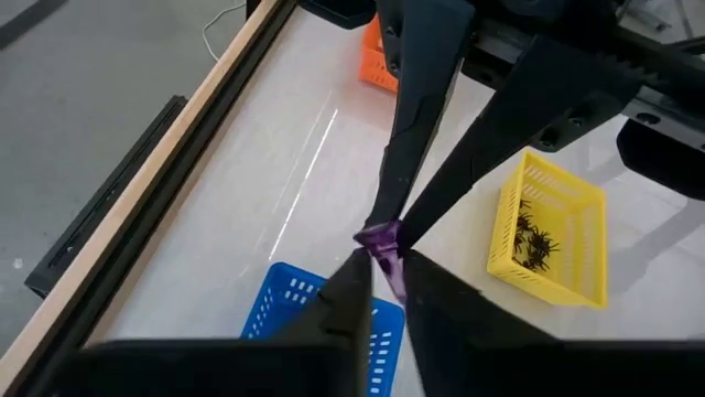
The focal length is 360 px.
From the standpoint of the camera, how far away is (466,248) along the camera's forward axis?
396mm

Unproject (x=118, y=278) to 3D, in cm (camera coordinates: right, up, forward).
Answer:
(-19.0, -6.1, 28.3)

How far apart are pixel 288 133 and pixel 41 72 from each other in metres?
1.404

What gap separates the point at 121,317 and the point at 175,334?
0.143ft

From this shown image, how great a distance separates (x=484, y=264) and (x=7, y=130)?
1.495 meters

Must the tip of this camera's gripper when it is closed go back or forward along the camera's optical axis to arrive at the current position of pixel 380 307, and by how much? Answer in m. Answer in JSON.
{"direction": "forward", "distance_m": 0.176}

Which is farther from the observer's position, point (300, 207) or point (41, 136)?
point (41, 136)

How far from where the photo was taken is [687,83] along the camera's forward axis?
100 mm

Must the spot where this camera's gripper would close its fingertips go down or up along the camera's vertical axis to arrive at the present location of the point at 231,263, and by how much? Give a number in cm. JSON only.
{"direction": "down", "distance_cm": 3.5}

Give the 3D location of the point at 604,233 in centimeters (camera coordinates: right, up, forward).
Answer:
(27.2, -3.4, 38.7)

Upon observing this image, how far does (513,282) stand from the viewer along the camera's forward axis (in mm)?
381

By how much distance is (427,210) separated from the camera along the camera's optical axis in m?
0.109

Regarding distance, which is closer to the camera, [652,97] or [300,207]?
[652,97]

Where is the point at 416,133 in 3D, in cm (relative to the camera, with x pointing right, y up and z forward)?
(1.9, 2.1, 10.9)

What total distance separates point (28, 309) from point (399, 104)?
1.256m

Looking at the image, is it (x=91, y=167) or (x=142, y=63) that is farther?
(x=142, y=63)

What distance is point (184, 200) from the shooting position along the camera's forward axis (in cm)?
33.4

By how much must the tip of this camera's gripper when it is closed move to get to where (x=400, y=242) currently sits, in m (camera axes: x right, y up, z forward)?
(0.004, 0.007, 0.002)

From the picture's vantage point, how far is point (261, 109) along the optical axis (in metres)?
0.405

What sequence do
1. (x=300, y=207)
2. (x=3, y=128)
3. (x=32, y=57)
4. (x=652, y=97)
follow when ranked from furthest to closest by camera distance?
(x=32, y=57) → (x=3, y=128) → (x=300, y=207) → (x=652, y=97)

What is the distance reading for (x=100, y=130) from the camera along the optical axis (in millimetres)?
1214

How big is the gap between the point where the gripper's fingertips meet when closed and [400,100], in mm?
50

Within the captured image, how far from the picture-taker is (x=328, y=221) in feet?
1.199

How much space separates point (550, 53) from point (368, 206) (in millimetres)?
299

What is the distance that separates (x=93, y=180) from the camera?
1.134 meters

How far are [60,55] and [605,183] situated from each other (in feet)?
5.695

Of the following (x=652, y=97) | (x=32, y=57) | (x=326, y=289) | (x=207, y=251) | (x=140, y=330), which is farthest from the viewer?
(x=32, y=57)
